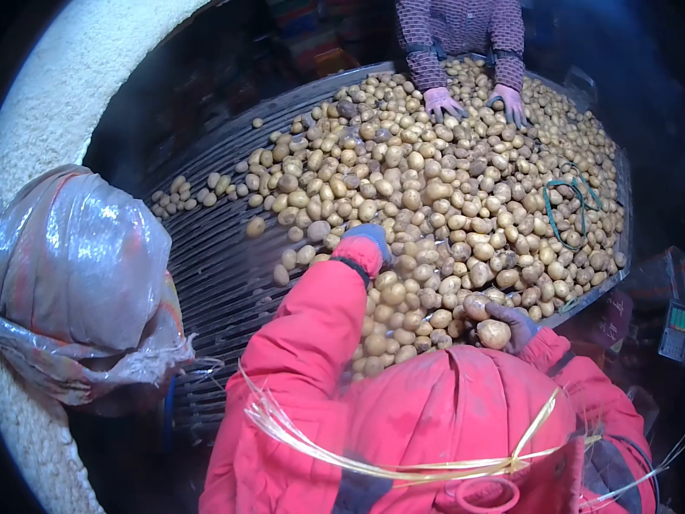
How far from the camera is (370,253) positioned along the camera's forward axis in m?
0.414

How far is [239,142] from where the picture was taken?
2.789 feet

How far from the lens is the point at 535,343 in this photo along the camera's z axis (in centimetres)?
33.9

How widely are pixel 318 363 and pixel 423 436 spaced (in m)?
0.167

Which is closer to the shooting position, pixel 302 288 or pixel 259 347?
pixel 259 347

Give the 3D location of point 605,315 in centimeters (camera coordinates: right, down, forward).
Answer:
(119.1, 25.1, 72.1)

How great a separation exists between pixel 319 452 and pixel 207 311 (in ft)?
2.263

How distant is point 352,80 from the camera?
2.620 feet

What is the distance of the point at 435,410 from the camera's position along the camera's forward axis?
18.3 centimetres

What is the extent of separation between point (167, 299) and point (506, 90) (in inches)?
37.05

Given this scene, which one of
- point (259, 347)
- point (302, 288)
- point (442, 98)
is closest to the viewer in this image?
point (259, 347)

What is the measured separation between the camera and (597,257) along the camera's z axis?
1.421 ft

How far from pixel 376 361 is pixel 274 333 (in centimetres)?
26.1

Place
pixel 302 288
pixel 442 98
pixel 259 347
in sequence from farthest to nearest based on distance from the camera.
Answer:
pixel 442 98
pixel 302 288
pixel 259 347

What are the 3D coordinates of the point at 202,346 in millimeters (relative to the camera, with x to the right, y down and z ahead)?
(-409, 248, 649)

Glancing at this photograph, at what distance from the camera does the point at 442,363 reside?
0.870ft

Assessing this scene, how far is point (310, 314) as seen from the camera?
1.089 ft

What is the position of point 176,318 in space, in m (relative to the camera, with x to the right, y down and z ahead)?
(-0.140, 0.048, 0.183)

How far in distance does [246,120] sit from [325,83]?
1.036ft

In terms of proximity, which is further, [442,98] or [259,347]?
[442,98]

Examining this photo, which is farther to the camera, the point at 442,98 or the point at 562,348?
the point at 442,98

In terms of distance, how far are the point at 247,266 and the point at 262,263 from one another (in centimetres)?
5.0

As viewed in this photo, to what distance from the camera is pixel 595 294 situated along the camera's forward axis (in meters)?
0.421
